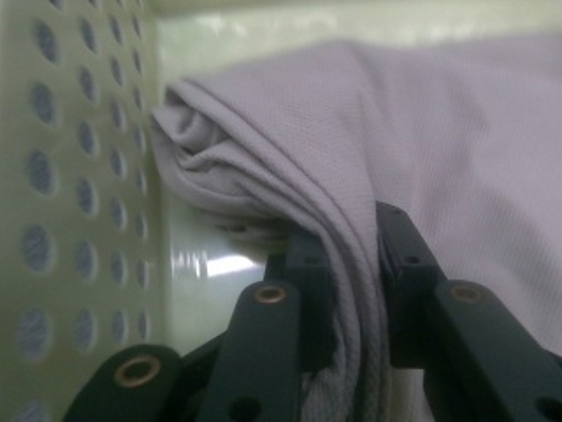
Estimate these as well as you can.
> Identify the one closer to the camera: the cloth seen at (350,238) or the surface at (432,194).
The cloth seen at (350,238)
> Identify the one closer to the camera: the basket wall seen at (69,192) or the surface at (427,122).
The basket wall seen at (69,192)
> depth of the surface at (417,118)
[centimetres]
13.0 cm
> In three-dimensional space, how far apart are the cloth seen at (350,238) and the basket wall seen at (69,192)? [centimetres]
6.2 cm
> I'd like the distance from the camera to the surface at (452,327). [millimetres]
61 mm
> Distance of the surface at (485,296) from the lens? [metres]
0.068 m
